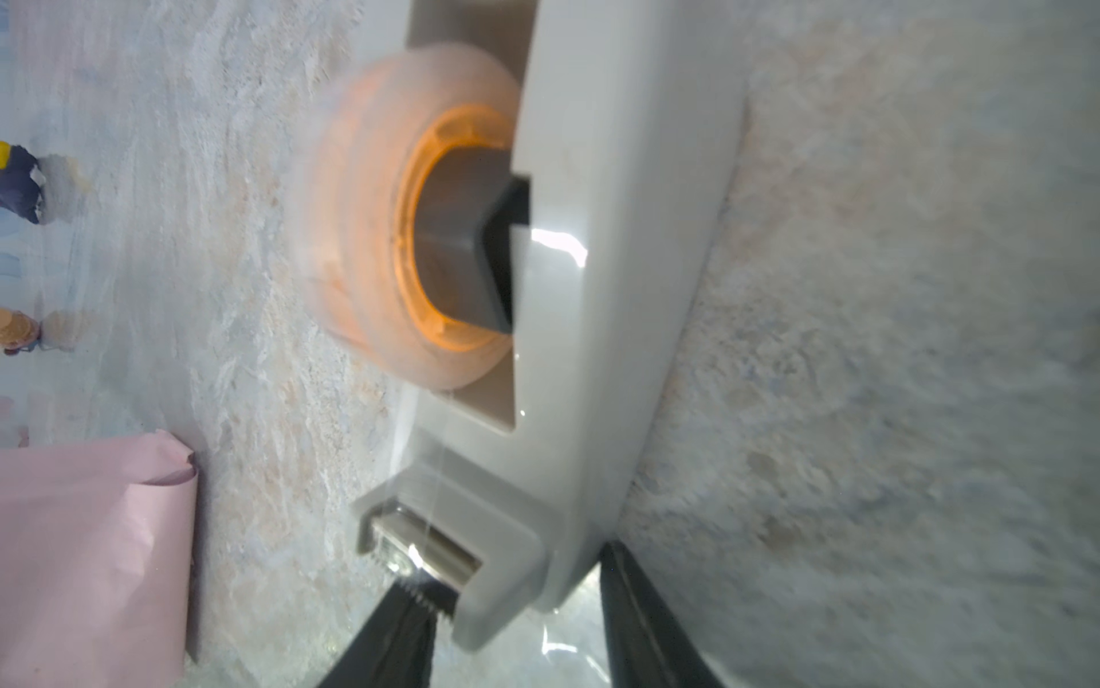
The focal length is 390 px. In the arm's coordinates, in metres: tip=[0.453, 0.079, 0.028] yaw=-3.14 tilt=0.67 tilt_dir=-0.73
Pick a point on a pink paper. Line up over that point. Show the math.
Pink paper: at (97, 503)
Spot straight below the gripper: (544, 535)
Error right in the image ≈ -0.240 m
Error up in the image ≈ -0.030 m (measured parallel to the ground, though from here the point appears above the landing spot)
Image right, in the arm's axes = (cos(yaw), sin(yaw)) = (cos(-3.14), sin(-3.14)) = (-1.000, -0.002)
Image up, in the arm's axes = (-sin(yaw), cos(yaw)) = (0.002, -1.000)
Move = error right × image right + error up × image up = -0.240 × (-1.000, -0.002) + (-0.030) × (0.002, -1.000) = (0.240, 0.030) m
New position = tip + move = (0.453, 0.079) + (0.240, 0.030) = (0.693, 0.109) m
Distance to move = √(0.240² + 0.030²) = 0.242 m
Lined up before moving (within 0.02 m)? 0.242 ≥ 0.02, so no
